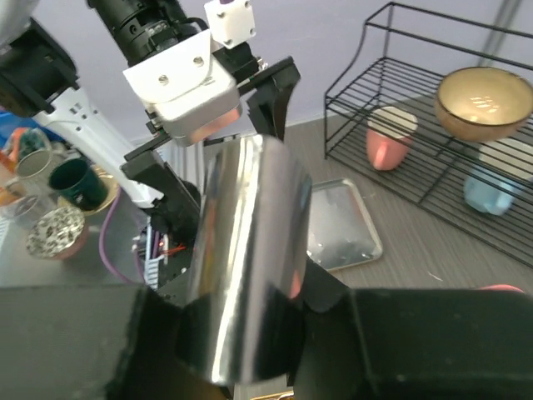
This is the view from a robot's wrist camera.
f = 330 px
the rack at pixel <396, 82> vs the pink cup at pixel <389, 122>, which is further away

rack

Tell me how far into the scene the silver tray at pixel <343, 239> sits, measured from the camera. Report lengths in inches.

23.3

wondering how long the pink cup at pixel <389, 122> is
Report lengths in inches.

4.7

